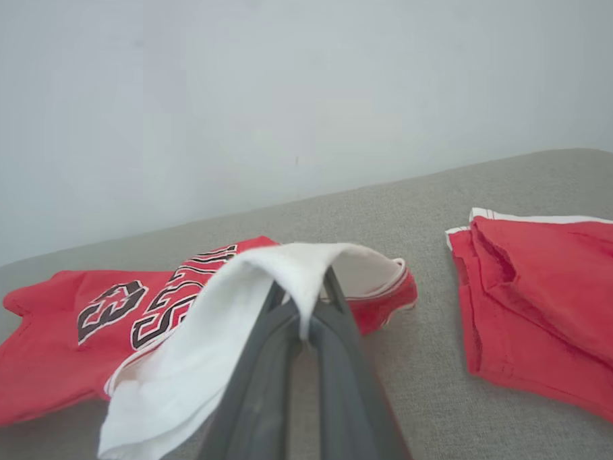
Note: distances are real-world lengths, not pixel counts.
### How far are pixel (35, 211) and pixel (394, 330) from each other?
The straight-line distance between pixel (35, 211) and pixel (394, 330) is 77.5 cm.

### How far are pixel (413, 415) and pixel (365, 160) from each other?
The straight-line distance between pixel (413, 415) and pixel (365, 160) is 44.0 cm.

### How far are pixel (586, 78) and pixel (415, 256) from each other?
The straight-line distance between pixel (586, 78) and pixel (415, 256) is 44.2 cm.

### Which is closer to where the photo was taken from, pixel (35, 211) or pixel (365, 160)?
Of pixel (35, 211) and pixel (365, 160), nearest the camera position is pixel (365, 160).

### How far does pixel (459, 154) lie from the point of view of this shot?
The image puts pixel (459, 154) at a depth of 55.4 cm.

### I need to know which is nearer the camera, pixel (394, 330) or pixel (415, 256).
Between pixel (415, 256) and pixel (394, 330), the nearer to the camera turns out to be pixel (394, 330).

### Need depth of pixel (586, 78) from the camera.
The estimated depth of pixel (586, 78) from the camera is 46.9 cm.

